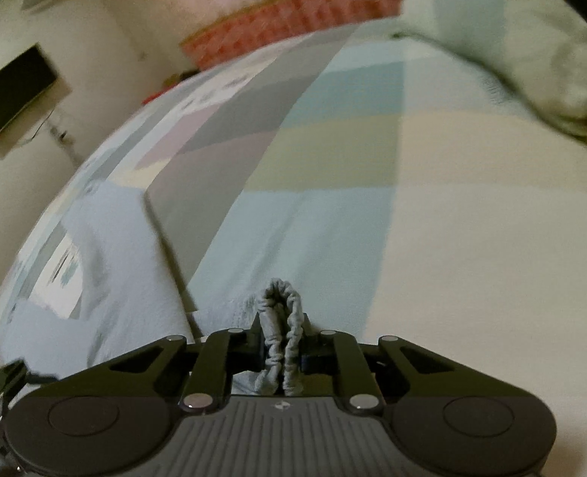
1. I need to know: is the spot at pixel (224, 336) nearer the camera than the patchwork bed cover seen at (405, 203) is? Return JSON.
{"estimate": true}
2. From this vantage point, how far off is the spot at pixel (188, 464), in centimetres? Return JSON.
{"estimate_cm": 3.5}
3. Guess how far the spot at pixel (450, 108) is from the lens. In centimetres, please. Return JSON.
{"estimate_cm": 29.4}
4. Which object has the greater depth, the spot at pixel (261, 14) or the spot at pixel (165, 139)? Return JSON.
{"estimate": "spot at pixel (261, 14)"}
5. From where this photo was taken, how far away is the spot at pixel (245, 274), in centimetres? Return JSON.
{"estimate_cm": 24.9}
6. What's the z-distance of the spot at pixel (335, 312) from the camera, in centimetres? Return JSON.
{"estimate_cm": 19.4}
